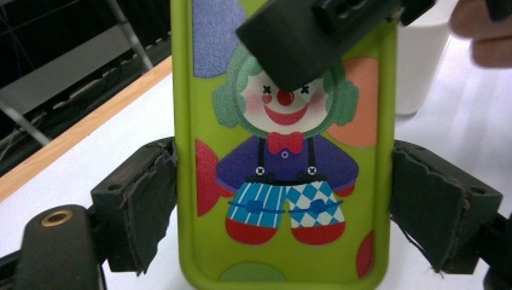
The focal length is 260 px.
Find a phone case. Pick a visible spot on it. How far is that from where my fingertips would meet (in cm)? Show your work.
Where the fingertips would meet: pixel (278, 162), depth ~ 11.4 cm
Phone case: pixel (285, 160), depth ~ 8.4 cm
Ahead = object depth - fingertip depth = 8.4 - 11.4 = -3.0 cm
Right of the fingertips ~ 0.0 cm
Down from the fingertips ~ -0.3 cm
Total distance = sqrt(ahead**2 + right**2 + down**2) = sqrt((-3.0)**2 + 0.0**2 + (-0.3)**2) = 3.0 cm
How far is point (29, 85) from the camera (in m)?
1.304
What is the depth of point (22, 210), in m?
0.289
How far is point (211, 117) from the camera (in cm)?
8.5
